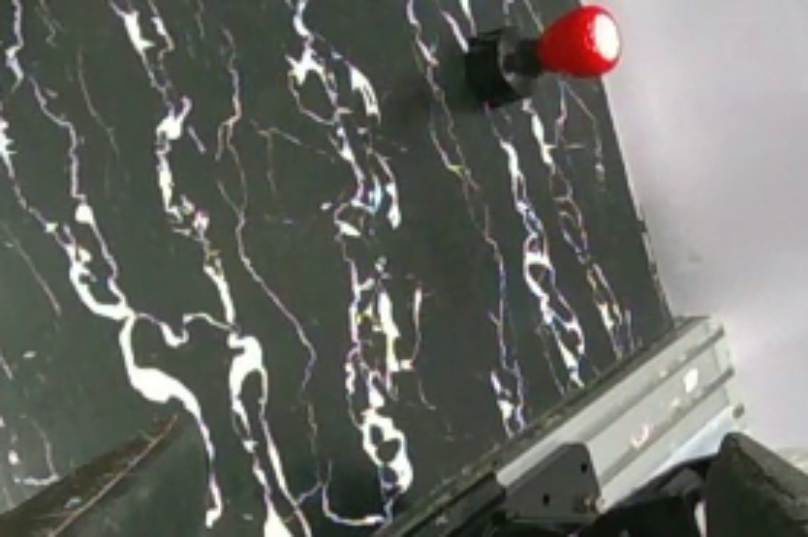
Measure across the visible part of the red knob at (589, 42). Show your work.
True size ≈ 4.0 cm
Opposite edges: (542, 42), (620, 42)
Size in the image = 620 - 542 = 78 px
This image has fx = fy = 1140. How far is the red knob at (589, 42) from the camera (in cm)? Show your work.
Distance = focal length × true size / size in the image = 1140 × 4.0 / 78 = 58.5 cm
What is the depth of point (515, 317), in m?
0.620
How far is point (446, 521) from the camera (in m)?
0.553
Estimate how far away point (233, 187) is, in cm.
47.9
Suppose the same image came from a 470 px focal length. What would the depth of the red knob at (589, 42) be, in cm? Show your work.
Distance = focal length × true size / size in the image = 470 × 4.0 / 78 = 24.1 cm
